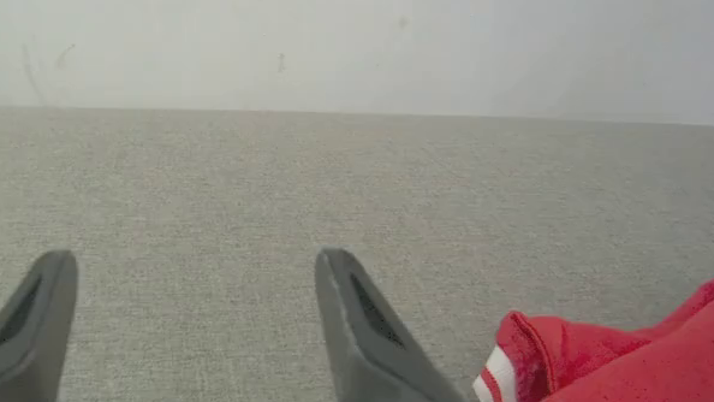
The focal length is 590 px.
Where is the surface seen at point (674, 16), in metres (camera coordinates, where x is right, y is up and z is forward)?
(0.347, 0.207, 0.742)

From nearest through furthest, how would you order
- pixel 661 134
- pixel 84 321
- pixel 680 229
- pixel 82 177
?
1. pixel 84 321
2. pixel 82 177
3. pixel 680 229
4. pixel 661 134

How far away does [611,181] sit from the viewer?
0.43 meters

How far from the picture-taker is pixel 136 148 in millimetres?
373

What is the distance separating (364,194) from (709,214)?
215 millimetres

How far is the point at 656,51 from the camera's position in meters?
0.76

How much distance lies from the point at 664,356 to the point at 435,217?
0.15 metres

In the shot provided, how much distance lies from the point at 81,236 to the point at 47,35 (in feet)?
1.20

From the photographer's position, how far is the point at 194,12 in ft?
1.89

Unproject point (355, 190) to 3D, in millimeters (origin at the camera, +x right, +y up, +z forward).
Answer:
(-2, 6, 365)

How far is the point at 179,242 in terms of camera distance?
28.8cm

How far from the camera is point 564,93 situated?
0.76 metres

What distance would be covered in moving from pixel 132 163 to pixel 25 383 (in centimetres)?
30.4

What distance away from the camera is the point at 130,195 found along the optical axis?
12.59 inches

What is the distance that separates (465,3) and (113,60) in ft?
1.23

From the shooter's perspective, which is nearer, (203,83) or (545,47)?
(203,83)

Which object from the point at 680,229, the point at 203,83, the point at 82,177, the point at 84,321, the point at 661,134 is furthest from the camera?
the point at 203,83

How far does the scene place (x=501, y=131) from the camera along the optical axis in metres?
0.48

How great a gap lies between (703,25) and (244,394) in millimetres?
739

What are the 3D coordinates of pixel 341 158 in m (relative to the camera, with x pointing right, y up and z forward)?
(-0.011, 0.027, 0.398)

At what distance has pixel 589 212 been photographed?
1.277 ft

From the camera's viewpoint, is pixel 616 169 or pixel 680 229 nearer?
pixel 680 229

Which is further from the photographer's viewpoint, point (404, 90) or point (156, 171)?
point (404, 90)
